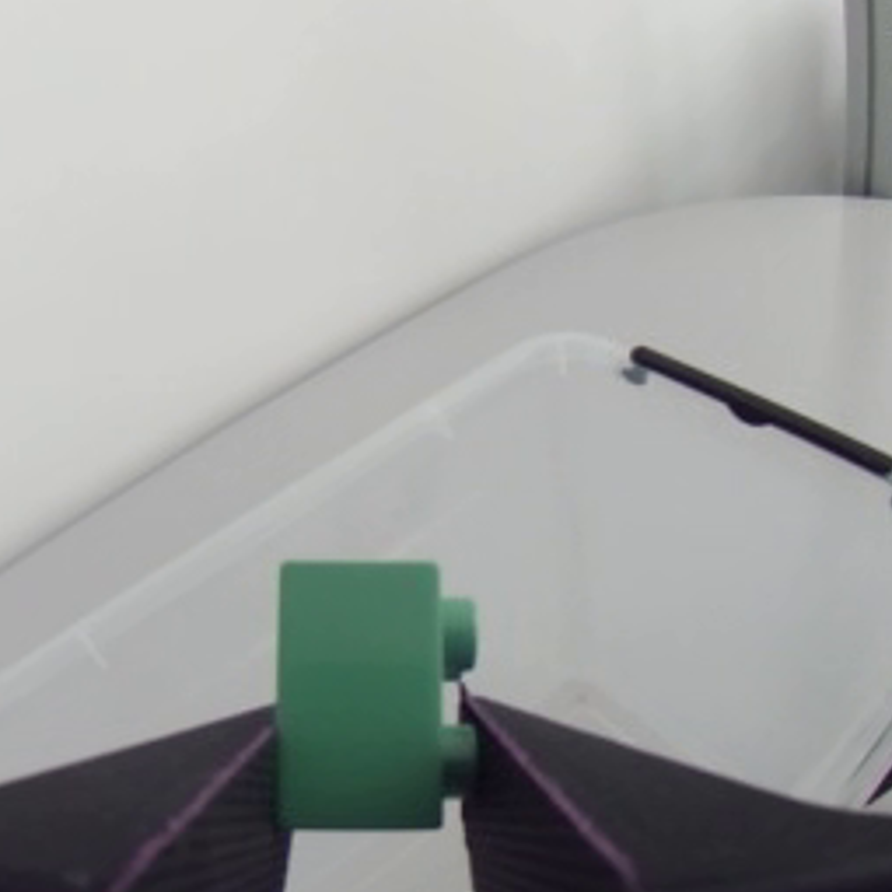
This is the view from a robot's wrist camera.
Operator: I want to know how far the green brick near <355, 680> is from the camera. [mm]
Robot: 97 mm
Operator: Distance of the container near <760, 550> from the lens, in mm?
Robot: 259 mm
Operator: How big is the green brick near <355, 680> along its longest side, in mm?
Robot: 34 mm
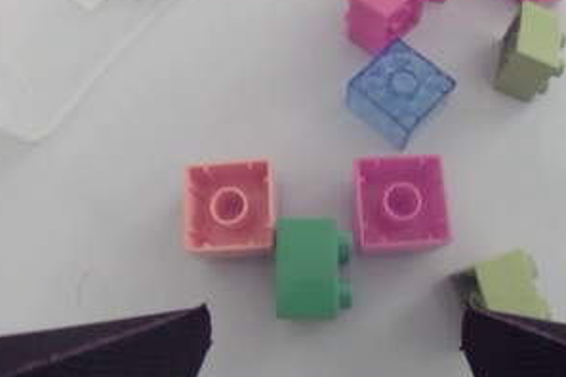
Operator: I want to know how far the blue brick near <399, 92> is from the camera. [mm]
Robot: 160 mm
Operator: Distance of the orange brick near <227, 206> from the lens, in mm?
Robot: 151 mm
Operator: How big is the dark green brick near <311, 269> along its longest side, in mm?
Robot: 31 mm
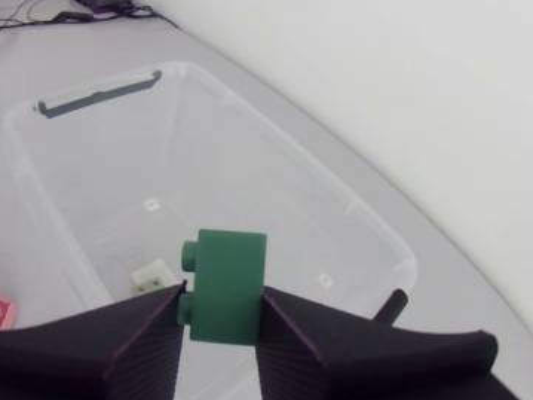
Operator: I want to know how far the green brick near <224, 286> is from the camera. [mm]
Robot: 97 mm
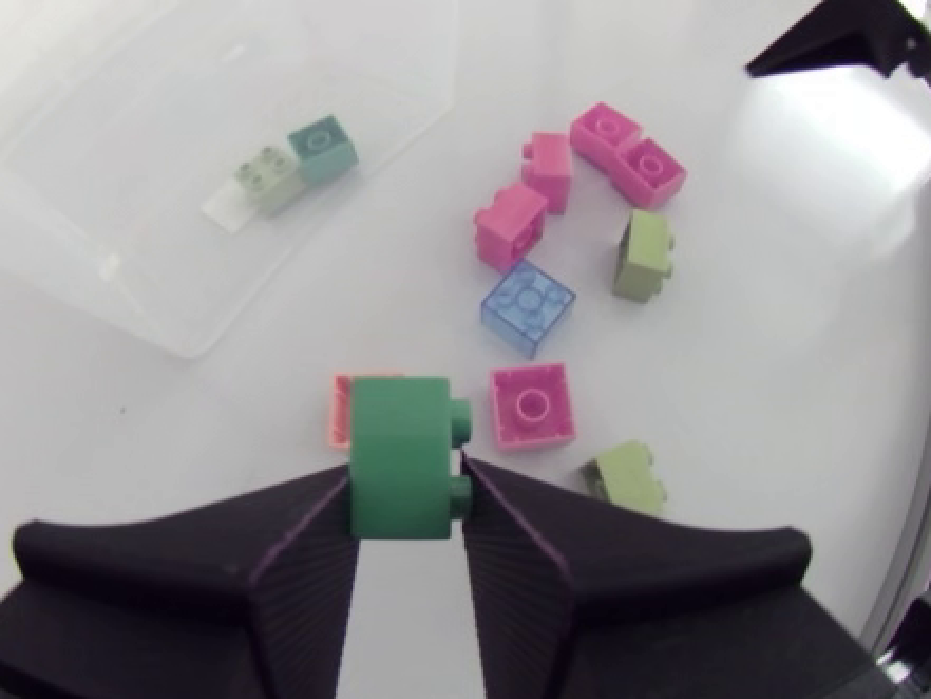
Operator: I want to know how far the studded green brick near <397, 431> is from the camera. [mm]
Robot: 96 mm
